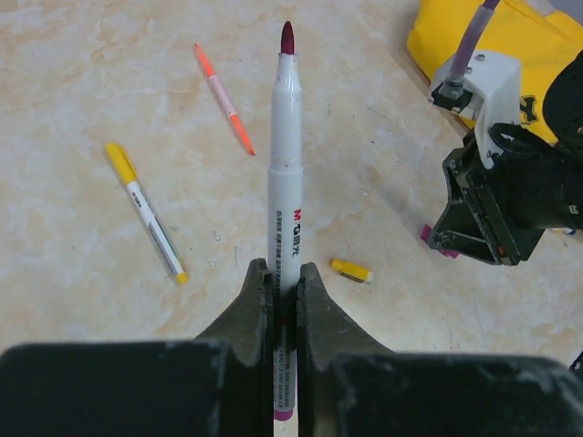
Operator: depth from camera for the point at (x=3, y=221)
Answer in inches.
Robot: about 12.5 in
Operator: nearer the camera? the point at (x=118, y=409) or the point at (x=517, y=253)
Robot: the point at (x=118, y=409)
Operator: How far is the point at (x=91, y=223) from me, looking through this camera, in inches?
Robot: about 13.2 in
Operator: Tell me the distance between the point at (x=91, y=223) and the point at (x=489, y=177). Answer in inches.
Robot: about 12.4 in
